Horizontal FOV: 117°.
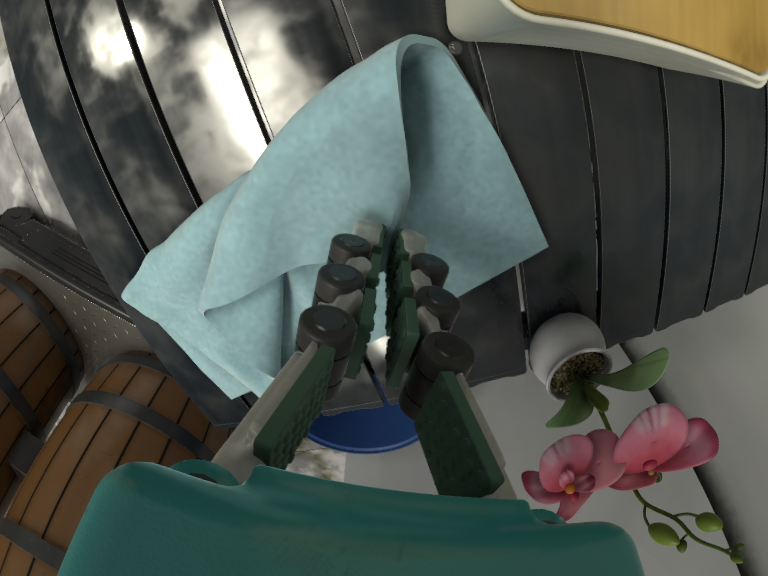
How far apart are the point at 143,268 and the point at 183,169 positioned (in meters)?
0.070

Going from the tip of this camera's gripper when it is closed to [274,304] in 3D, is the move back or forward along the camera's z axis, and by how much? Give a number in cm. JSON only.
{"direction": "forward", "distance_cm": 6.1}

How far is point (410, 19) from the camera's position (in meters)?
0.150

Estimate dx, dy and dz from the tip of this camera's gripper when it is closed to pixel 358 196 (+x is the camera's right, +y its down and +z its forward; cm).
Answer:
(-1.1, -3.0, 0.6)

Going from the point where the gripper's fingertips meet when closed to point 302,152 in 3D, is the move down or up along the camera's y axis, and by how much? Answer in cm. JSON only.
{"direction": "up", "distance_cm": 4.8}

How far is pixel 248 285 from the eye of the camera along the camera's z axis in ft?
0.599

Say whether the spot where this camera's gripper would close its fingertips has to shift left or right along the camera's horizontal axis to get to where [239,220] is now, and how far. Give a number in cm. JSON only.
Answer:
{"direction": "left", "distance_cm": 6.7}

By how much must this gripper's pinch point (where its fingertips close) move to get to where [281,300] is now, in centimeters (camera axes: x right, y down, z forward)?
(-6.1, 1.6, 6.5)

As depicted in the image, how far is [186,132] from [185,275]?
0.086 metres

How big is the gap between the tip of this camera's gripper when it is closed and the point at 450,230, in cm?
6.9

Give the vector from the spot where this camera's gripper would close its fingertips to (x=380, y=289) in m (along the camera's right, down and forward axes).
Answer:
(-0.002, 0.009, 0.074)

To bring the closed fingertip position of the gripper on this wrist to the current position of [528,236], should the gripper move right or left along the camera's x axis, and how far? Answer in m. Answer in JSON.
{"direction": "right", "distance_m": 0.082}

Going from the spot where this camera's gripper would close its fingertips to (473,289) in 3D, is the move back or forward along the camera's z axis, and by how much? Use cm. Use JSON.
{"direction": "forward", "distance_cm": 8.0}

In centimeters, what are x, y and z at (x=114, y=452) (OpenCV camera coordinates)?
(-41.1, 25.1, 42.9)

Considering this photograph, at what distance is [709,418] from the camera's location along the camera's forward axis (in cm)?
38.4

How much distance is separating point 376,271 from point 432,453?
0.060m

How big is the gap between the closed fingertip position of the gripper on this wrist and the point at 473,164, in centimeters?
7.9

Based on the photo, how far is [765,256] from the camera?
0.208m

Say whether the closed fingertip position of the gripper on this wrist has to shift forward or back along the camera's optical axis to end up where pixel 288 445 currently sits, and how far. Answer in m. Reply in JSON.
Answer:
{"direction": "back", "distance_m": 0.081}

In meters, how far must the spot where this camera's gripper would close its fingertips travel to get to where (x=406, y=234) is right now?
0.016
